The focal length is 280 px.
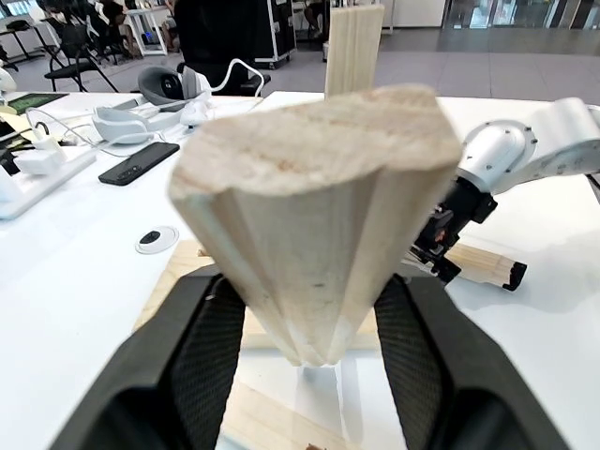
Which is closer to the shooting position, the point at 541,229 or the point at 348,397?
the point at 348,397

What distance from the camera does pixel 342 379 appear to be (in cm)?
24.9

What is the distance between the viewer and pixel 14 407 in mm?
254

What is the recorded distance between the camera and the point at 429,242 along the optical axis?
0.829ft

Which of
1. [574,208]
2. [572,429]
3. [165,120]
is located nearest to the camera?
[572,429]

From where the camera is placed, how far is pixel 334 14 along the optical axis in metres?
0.192

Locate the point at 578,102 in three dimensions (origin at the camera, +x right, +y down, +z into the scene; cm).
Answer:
(22.5, -11.9, 23.1)

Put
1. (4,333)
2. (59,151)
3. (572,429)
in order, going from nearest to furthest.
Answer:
(572,429), (4,333), (59,151)

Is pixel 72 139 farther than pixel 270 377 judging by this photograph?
Yes

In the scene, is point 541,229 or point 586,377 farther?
point 541,229

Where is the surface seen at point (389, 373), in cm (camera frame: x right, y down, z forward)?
(2.4, 3.7, 8.2)

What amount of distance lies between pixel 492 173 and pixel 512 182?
0.086 feet

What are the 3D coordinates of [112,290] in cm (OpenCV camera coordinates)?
(-23.5, 5.3, 34.6)

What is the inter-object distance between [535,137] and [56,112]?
123.9 centimetres

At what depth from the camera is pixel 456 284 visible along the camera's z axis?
1.014ft

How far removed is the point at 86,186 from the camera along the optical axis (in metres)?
0.545

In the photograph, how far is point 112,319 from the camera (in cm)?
31.6

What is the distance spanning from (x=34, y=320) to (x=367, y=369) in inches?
14.78

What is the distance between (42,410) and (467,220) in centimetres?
42.1

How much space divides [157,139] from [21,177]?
0.860 feet

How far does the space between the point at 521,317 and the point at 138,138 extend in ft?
2.543

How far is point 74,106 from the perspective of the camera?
939mm

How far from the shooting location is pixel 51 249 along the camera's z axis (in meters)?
0.414
